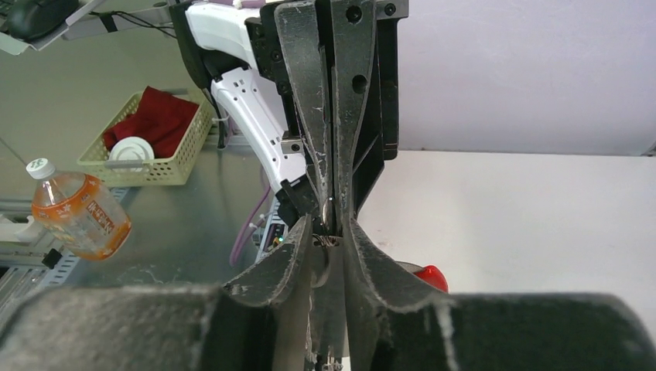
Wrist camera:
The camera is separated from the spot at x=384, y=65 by 0.19m.
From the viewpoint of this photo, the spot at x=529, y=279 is 0.54m away.
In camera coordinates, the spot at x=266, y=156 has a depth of 0.51m.
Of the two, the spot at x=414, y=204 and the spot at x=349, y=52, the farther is the spot at x=414, y=204.
